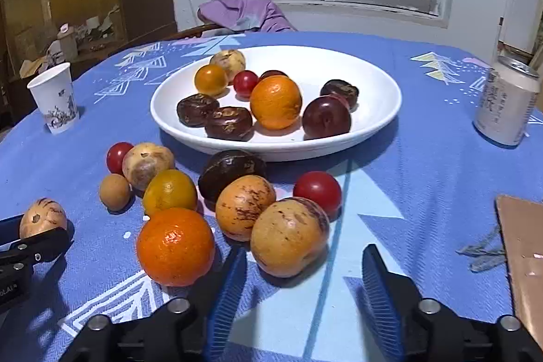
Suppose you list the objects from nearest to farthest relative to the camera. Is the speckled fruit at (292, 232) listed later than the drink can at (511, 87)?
No
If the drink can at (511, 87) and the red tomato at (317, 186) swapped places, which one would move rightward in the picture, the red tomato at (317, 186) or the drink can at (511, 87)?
The red tomato
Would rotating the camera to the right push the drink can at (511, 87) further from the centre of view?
No
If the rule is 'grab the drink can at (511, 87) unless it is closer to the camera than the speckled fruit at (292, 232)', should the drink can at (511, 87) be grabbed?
Yes
